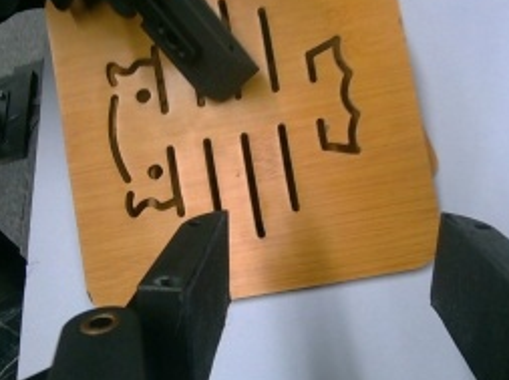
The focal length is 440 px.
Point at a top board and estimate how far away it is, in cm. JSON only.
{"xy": [306, 155], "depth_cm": 16.9}
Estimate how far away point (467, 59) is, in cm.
20.6
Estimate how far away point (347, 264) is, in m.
0.165
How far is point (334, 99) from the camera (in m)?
0.169
